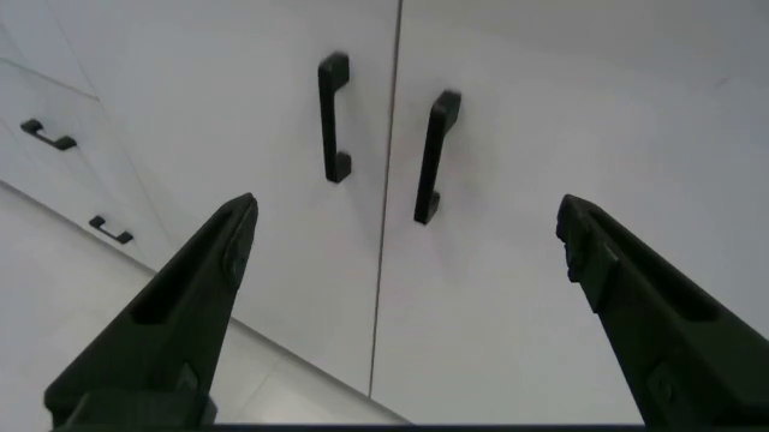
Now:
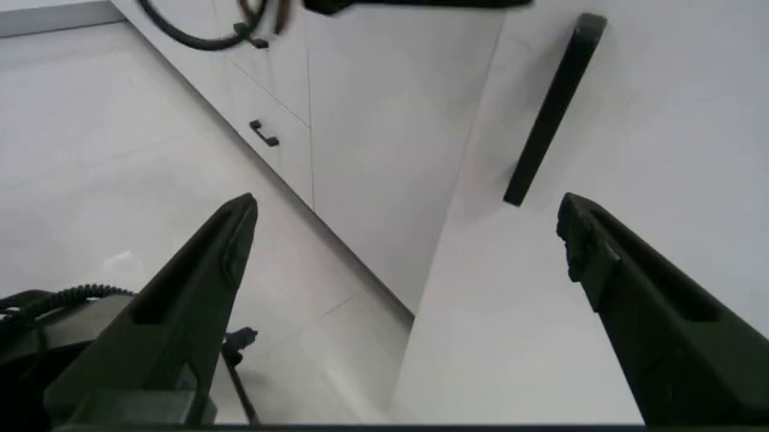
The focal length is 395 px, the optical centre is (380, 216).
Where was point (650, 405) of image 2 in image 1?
on the gripper
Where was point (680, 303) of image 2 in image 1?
on the gripper
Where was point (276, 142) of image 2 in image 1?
[129, 236]
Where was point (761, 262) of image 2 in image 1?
hidden
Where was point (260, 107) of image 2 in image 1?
[95, 203]
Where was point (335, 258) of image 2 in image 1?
[239, 335]
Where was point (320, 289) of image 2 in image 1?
[232, 377]
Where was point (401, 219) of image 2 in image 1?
[291, 302]
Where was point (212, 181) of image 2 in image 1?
[65, 292]
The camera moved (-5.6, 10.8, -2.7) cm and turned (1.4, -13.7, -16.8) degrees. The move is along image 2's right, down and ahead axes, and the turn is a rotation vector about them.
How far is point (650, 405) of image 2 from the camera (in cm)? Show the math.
Same point in image 1: it moves with the camera, so can't triangulate
Estimated depth ≈ 8.0 cm
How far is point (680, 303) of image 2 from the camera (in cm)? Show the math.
Same point in image 1: it moves with the camera, so can't triangulate
Estimated depth ≈ 8.2 cm
